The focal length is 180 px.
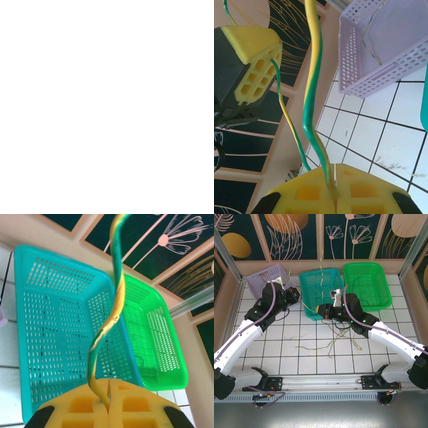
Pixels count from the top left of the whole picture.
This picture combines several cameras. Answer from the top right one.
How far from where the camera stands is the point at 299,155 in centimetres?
74.4

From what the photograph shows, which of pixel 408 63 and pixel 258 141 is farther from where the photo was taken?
pixel 258 141

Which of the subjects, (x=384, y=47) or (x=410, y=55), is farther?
(x=384, y=47)

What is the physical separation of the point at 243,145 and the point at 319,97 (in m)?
0.329

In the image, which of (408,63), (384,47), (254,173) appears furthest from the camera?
(254,173)

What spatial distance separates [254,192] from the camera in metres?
0.683

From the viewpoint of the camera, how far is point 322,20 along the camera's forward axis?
0.714 m

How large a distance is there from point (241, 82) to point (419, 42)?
0.299 m

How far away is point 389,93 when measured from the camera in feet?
1.388

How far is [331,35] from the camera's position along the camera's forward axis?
73.3 centimetres

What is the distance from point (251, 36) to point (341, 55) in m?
0.420

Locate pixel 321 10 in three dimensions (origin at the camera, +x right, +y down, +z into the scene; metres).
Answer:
(0.003, -0.389, 0.708)

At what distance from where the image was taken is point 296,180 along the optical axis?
7.3 cm

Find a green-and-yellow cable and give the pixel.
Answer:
(312, 89)

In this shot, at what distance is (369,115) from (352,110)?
7.3 centimetres

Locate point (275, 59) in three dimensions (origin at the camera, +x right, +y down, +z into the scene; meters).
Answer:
(-0.039, -0.041, 0.156)

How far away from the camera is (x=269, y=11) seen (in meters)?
0.627

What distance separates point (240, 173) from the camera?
65.0 cm
